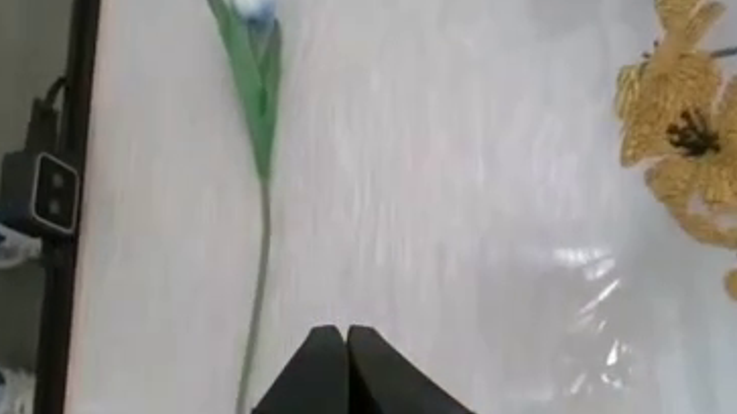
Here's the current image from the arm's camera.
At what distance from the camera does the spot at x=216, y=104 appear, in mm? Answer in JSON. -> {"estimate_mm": 429}
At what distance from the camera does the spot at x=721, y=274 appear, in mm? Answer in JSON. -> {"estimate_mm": 378}
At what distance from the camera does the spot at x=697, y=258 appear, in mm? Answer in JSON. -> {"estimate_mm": 381}
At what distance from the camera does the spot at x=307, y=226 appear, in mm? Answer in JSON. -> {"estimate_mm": 400}
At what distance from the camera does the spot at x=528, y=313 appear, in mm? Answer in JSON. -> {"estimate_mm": 378}
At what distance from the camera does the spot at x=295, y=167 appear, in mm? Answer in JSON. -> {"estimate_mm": 412}
